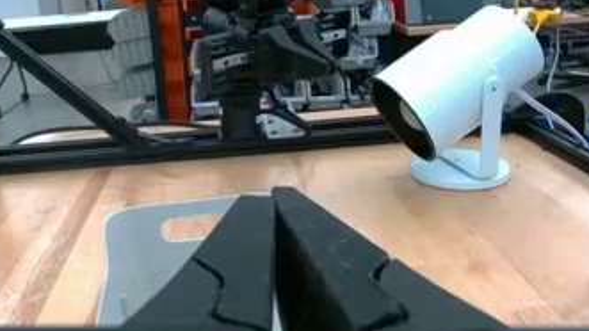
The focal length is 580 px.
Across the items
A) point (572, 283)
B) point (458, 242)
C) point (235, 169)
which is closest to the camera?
point (572, 283)

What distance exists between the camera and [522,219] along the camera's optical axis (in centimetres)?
56.5

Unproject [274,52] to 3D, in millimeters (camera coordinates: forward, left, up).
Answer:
(575, 20, 113)

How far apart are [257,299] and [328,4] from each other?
2.242 meters

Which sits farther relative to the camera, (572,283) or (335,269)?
(572,283)

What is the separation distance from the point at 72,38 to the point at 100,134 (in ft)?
8.842

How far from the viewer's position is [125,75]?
271.7 centimetres

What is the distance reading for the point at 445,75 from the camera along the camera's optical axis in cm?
59.0

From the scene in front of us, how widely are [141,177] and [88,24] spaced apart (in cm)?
283.9

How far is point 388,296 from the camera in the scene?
0.227 feet

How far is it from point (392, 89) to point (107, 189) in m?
0.346

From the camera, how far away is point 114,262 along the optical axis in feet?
1.255

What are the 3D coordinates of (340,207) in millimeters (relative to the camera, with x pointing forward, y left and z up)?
(603, -44, -41)

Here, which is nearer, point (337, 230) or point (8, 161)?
point (337, 230)

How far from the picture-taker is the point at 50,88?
2.347 ft

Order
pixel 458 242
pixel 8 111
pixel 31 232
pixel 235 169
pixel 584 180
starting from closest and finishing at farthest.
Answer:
pixel 458 242
pixel 31 232
pixel 584 180
pixel 235 169
pixel 8 111

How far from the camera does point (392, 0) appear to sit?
2.341m

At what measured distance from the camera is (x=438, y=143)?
600 mm

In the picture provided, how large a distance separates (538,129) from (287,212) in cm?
72.3

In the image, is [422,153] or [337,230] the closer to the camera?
[337,230]

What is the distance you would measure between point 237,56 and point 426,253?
263 millimetres

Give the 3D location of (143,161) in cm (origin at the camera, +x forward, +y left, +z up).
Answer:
(75.7, 20.2, 0.6)

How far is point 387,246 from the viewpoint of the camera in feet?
1.725
